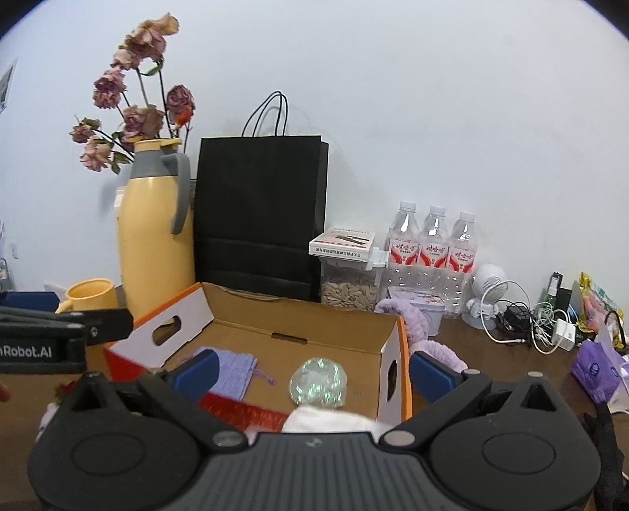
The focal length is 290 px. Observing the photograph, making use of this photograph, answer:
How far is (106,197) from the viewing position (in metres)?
0.697

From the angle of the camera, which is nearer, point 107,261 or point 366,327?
point 366,327

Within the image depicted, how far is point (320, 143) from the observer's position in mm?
452

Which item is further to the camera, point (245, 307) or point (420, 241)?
point (420, 241)

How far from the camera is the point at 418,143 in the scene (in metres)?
0.521

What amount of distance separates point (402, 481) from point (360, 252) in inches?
16.75

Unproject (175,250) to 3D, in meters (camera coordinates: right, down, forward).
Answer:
(-0.226, -0.054, 0.434)

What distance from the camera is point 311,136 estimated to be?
448 mm

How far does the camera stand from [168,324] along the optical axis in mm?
390

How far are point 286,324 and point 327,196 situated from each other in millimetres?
292

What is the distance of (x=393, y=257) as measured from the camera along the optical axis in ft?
1.820

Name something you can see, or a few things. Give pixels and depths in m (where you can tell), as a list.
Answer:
- box [298,318]: 0.446 m
- tissue pack [593,370]
- pouch [234,370]: 0.358 m
- shiny iridescent ball [318,381]: 0.288 m
- purple fluffy band [428,346]

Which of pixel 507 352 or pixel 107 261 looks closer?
pixel 507 352

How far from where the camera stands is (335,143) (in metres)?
0.554

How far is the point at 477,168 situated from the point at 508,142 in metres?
0.106

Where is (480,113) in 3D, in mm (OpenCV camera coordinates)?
(349, -359, 468)

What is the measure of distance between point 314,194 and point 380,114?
24.0 centimetres

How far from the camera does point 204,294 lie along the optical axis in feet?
1.540
